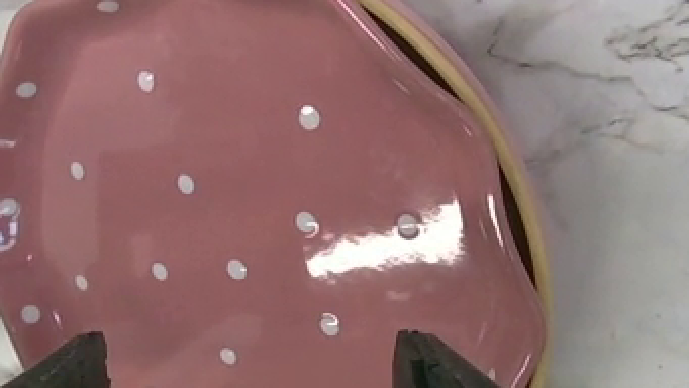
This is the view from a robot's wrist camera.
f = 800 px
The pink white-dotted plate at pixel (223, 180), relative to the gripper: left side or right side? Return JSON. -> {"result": "left"}
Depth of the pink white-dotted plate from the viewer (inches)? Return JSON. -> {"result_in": 9.4}
